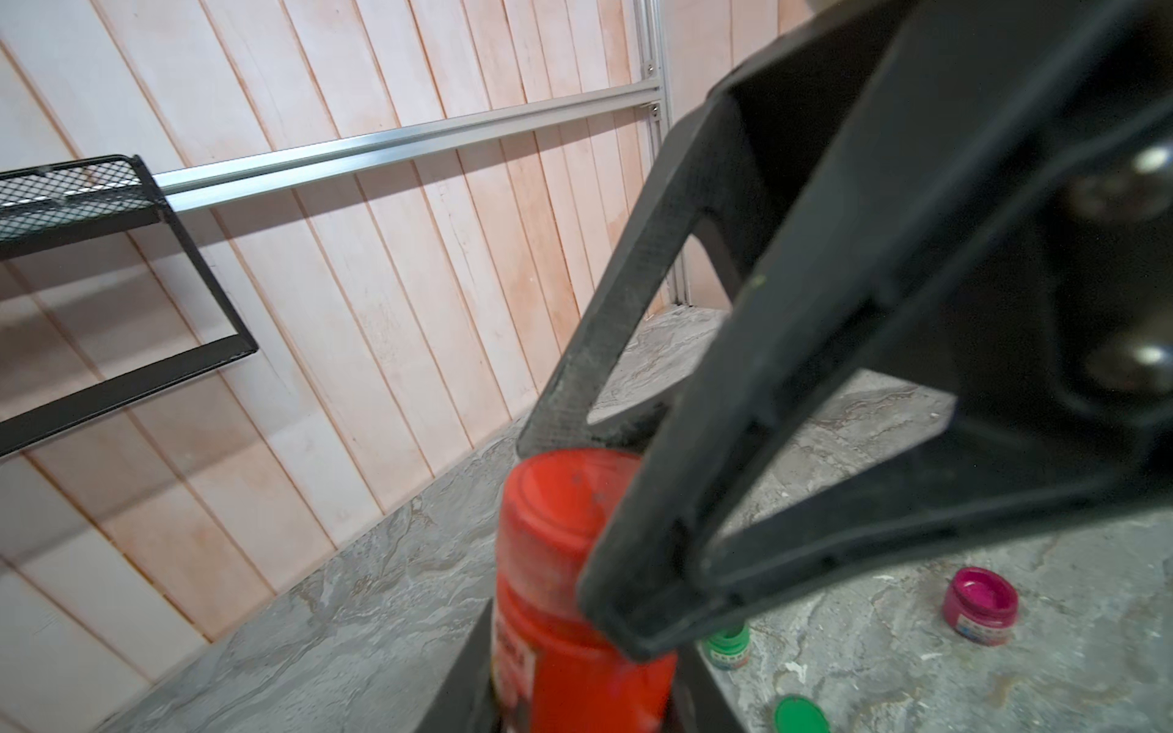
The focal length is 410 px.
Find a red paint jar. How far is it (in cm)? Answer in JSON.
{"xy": [979, 609], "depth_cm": 25.7}
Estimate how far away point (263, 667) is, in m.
0.381
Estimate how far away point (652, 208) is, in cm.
7.9
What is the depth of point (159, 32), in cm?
34.3
